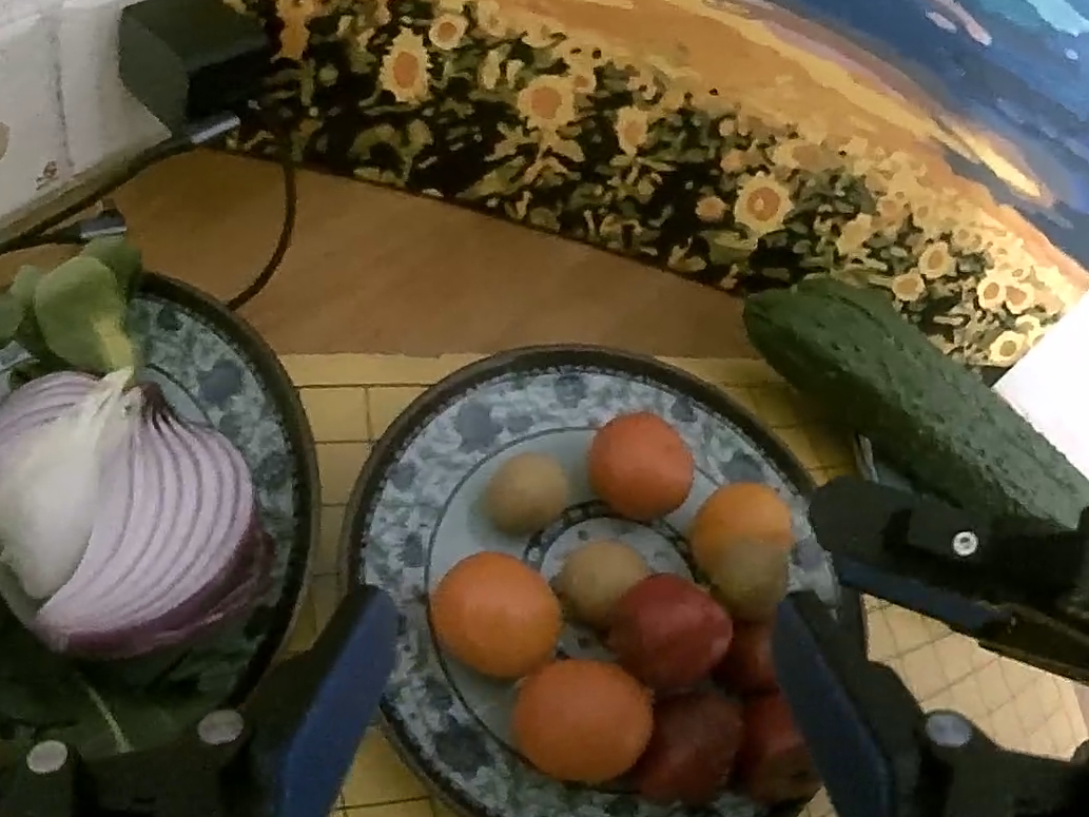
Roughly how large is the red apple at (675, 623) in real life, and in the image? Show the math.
Real size ≈ 2.8 cm
Opposite edges: (635, 676), (702, 590)
Size in pixels = sqrt((702 - 635)^2 + (676 - 590)^2) = 109 px
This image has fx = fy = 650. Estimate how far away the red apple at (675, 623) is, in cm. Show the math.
Depth = focal length * real size / size in pixels = 650 * 2.8 / 109 = 16.7 cm
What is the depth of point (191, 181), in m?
0.248
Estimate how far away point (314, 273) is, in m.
0.244
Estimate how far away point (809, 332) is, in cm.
24.2
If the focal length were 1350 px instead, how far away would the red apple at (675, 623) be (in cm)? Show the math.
Depth = focal length * real size / size in pixels = 1350 * 2.8 / 109 = 34.7 cm
